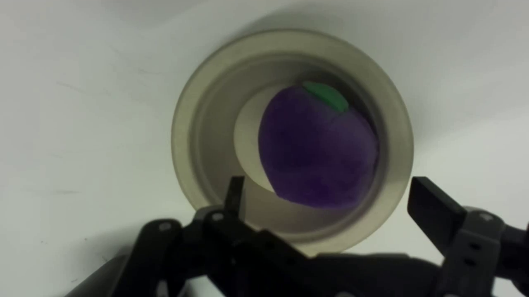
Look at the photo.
What's nearer the camera in this picture, the purple plush toy or the plate?
purple plush toy
